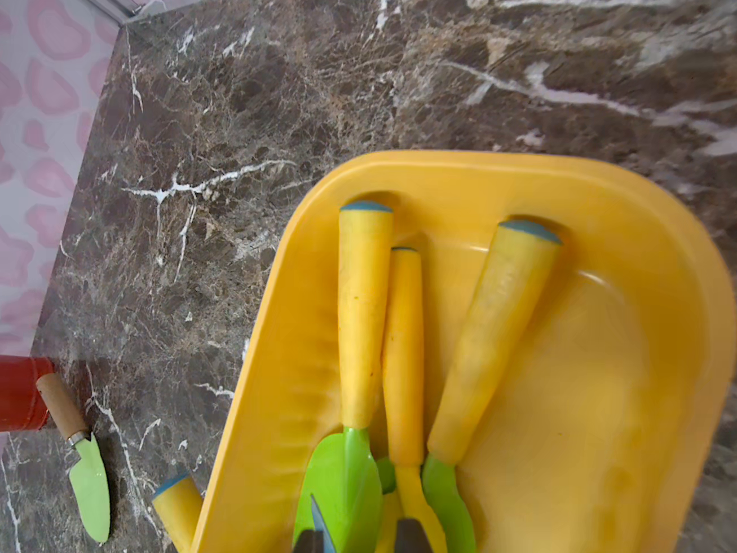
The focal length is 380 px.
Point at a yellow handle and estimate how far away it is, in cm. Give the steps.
Pixel: (523, 251)
Endpoints: (438, 459), (534, 223)
Size in pixels = √((534 − 438)² + (459 − 223)²) = 255 px
Physical size ≈ 10.1 cm
Distance from the camera = focal length × physical size / size in pixels = 380 × 10.1 / 255 = 15.1 cm
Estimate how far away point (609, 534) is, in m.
0.142
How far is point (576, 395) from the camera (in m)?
0.159
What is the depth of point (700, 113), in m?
0.151
